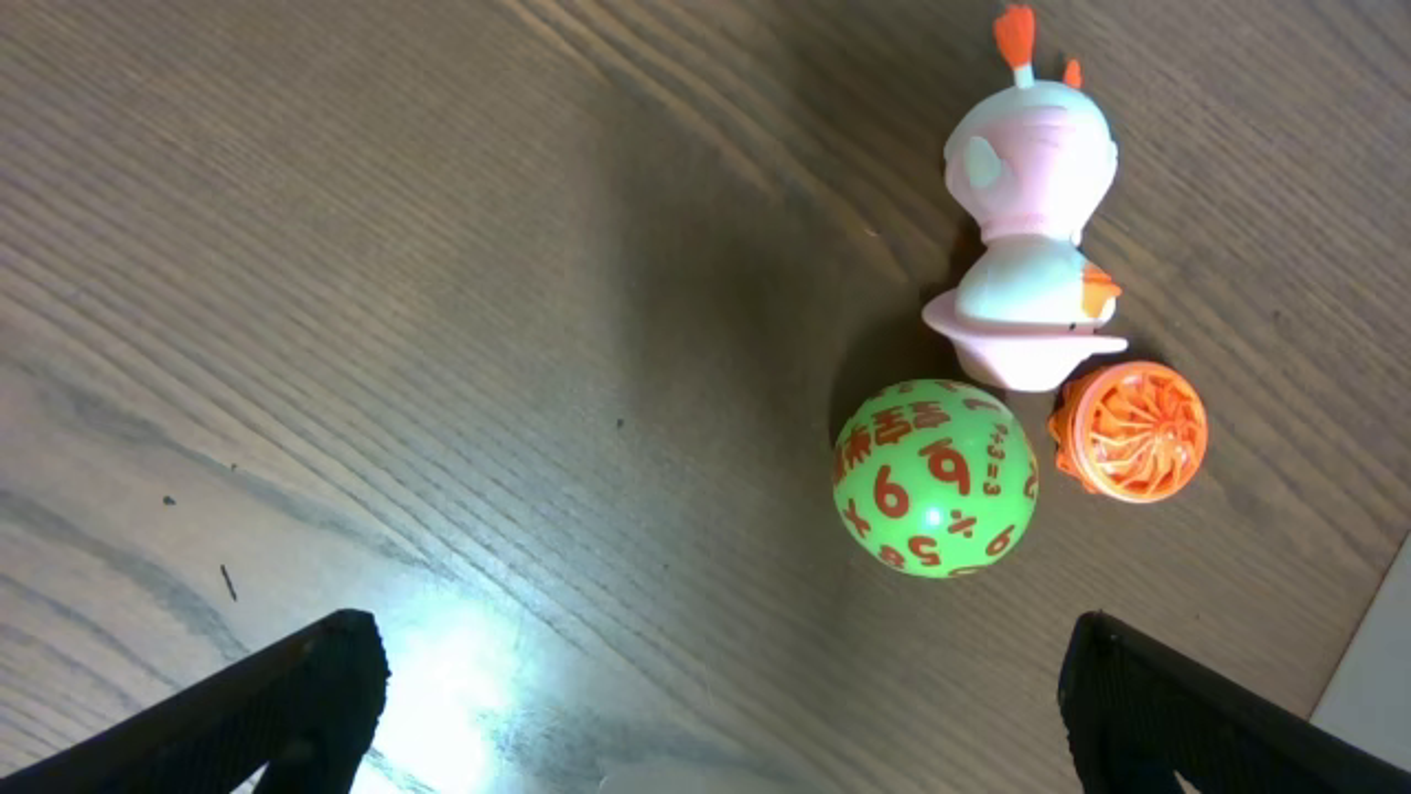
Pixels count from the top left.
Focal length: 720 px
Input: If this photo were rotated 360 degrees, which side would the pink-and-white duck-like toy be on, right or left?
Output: right
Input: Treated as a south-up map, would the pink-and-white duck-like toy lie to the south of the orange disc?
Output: yes
